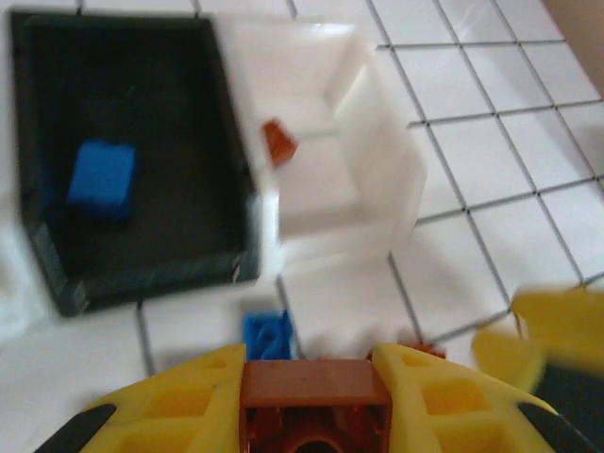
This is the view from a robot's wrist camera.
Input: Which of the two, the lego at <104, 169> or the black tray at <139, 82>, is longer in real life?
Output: black tray
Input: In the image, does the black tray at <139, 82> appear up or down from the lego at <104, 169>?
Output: up
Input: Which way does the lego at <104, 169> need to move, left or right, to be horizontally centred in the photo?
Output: right
